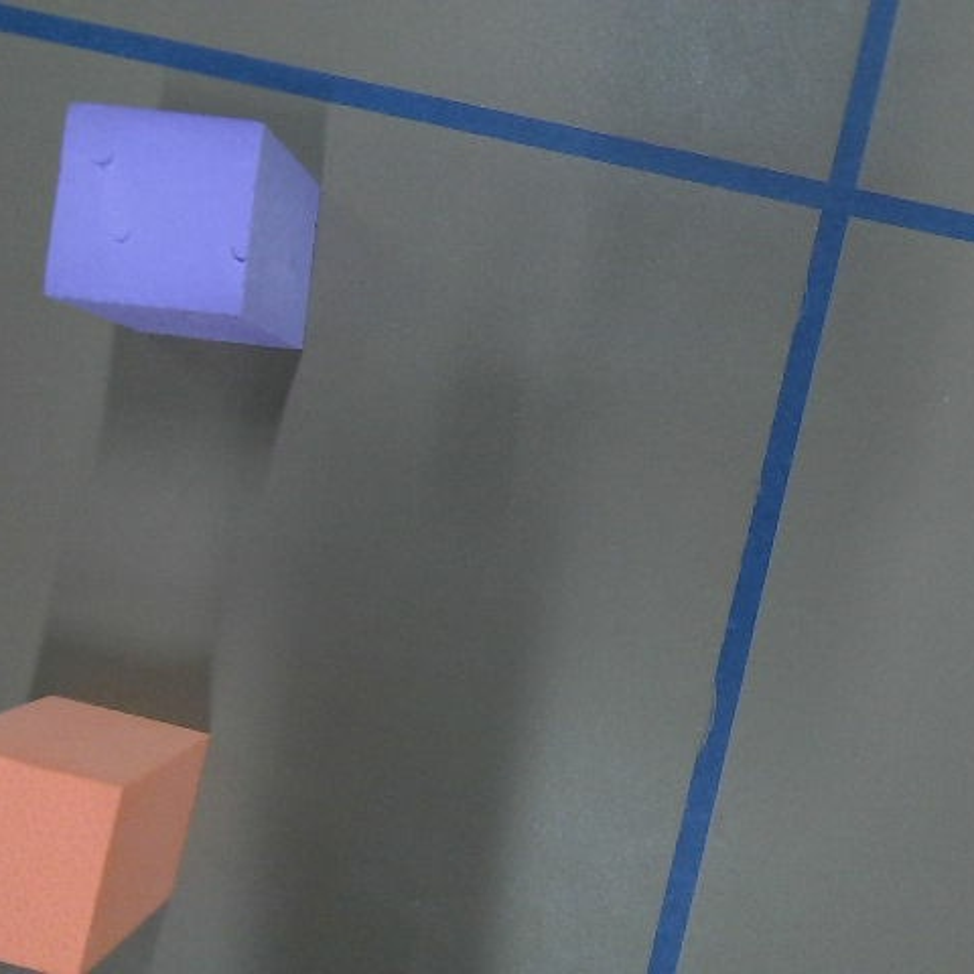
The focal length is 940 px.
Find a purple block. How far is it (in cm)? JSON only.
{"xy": [183, 228], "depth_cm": 28.1}
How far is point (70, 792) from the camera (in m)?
0.275
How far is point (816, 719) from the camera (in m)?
0.336
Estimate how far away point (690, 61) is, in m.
0.340
